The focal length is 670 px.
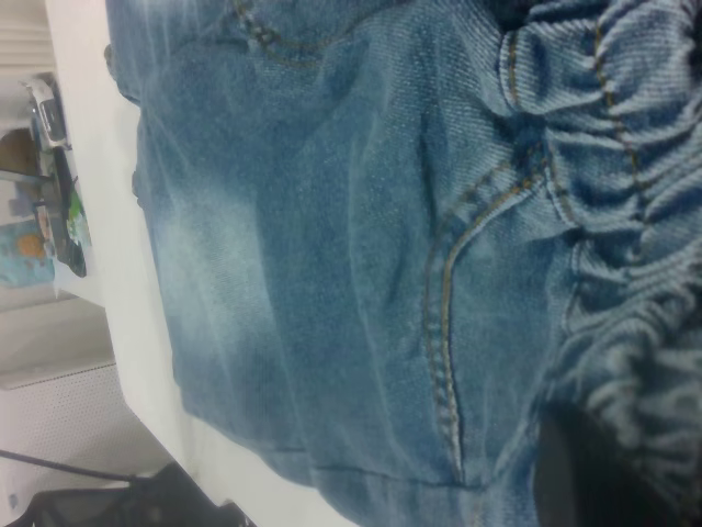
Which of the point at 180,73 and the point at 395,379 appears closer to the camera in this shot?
the point at 395,379

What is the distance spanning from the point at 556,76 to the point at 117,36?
1.296 ft

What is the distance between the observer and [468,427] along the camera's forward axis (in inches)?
7.90

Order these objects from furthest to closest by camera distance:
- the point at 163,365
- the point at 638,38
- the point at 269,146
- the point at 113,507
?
1. the point at 113,507
2. the point at 163,365
3. the point at 269,146
4. the point at 638,38

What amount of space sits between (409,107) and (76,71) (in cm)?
61.8

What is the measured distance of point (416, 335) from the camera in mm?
210

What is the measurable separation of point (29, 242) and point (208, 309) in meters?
2.167

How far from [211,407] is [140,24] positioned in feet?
0.800

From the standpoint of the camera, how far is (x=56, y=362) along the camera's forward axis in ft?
9.024

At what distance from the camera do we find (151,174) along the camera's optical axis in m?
0.401

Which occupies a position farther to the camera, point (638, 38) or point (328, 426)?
point (328, 426)

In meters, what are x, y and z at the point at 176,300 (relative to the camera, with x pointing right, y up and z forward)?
(-0.111, -0.020, 0.437)

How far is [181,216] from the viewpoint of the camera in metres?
0.371

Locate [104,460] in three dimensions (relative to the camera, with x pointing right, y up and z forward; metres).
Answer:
(-0.939, -0.748, 2.627)

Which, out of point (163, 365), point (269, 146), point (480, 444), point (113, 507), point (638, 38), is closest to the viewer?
point (638, 38)

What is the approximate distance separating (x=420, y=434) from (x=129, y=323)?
56.7 cm

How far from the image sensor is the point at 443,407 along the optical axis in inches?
8.24

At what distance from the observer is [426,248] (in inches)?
7.66

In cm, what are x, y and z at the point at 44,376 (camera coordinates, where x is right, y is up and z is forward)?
(-115.2, -41.0, 257.7)

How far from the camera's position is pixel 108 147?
2.096ft

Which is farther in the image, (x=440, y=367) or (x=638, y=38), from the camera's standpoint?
(x=440, y=367)

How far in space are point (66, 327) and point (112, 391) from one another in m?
0.384

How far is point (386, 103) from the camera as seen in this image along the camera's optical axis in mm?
194
